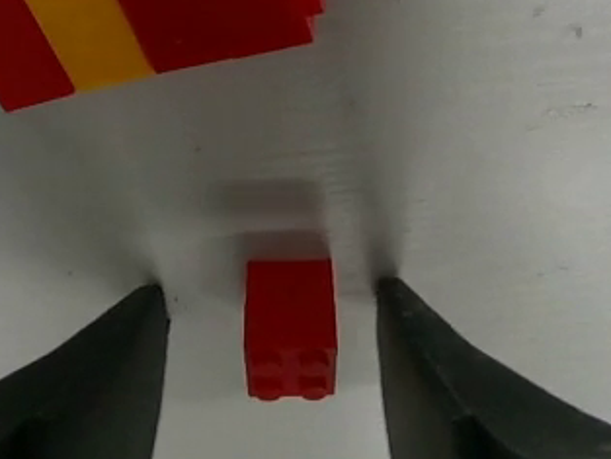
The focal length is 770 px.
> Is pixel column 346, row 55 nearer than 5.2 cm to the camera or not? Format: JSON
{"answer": false}
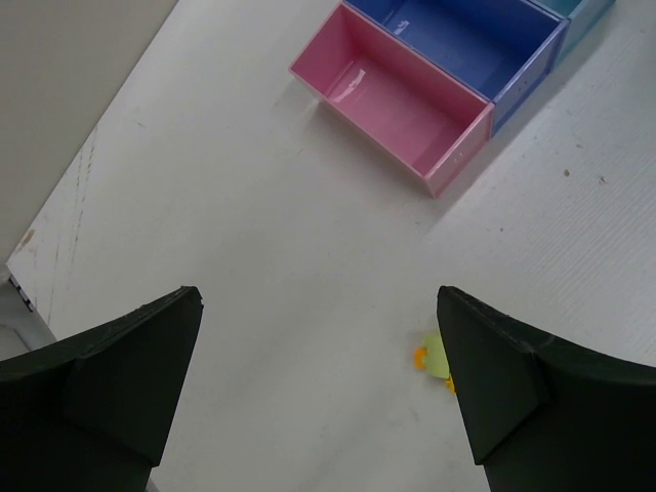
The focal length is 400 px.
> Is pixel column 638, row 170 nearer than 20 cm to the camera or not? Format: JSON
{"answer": false}
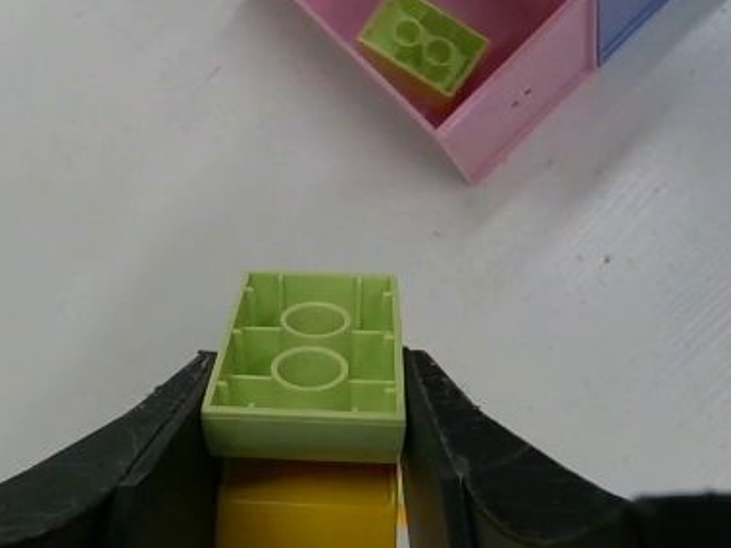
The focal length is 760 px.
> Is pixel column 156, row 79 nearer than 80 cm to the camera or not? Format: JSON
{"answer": true}
